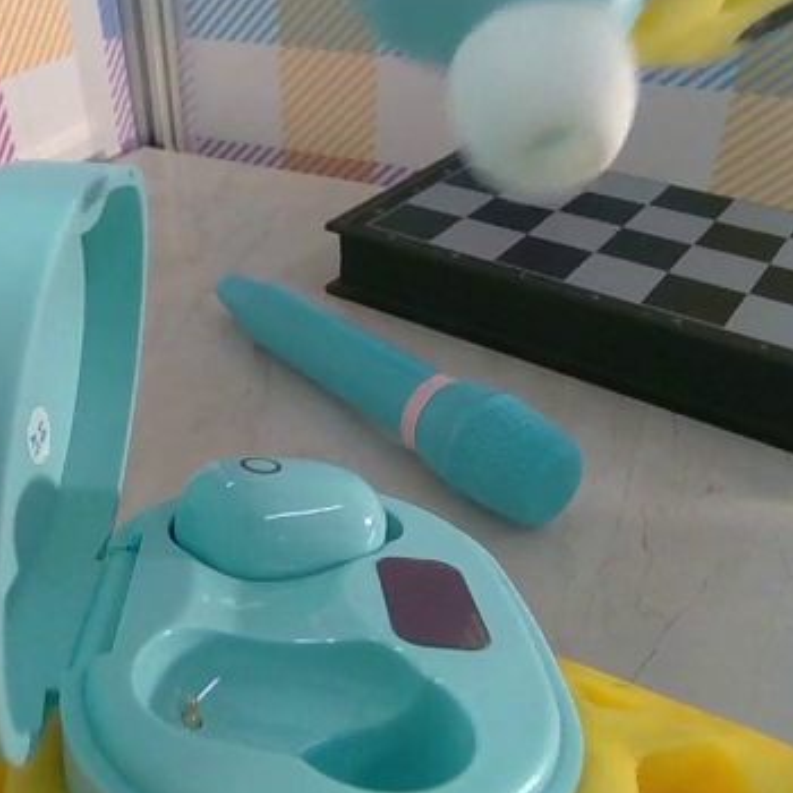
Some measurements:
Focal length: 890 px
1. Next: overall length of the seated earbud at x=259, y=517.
around 2.1 centimeters
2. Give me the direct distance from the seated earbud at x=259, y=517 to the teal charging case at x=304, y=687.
around 1.8 centimeters
